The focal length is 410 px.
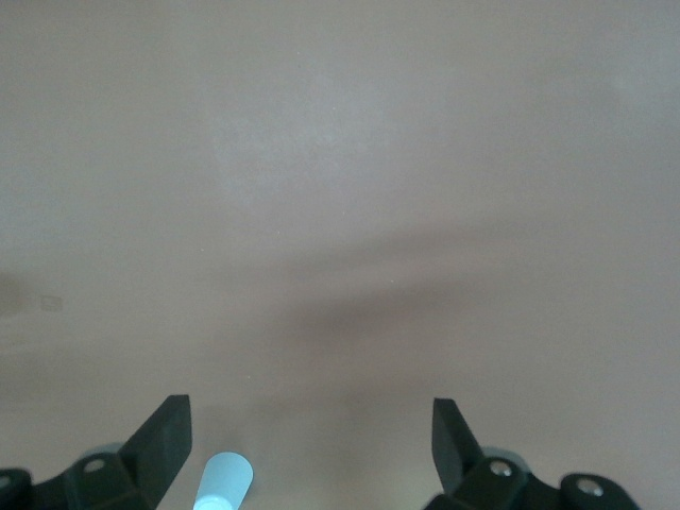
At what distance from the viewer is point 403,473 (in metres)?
0.642

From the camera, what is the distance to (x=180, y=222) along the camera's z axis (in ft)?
1.869

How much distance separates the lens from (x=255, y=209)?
1.860ft

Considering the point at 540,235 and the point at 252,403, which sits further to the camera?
the point at 252,403

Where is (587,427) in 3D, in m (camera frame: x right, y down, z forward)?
(0.377, 0.264, 0.628)

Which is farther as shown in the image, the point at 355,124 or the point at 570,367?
the point at 570,367

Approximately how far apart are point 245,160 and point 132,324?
291 millimetres

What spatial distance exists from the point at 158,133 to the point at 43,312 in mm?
315

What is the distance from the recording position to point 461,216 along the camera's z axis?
569 mm

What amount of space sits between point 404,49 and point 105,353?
0.601 m

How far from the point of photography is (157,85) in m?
0.537

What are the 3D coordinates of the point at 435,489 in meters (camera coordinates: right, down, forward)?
(0.147, 0.370, 0.648)

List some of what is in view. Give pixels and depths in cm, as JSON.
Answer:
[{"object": "blue cup", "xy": [223, 479], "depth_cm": 57.8}]

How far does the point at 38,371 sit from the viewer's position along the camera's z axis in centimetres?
60.9

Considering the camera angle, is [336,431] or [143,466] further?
[336,431]

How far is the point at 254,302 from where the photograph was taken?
0.590 metres

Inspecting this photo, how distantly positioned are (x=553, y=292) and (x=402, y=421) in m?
0.293

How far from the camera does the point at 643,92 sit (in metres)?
0.540
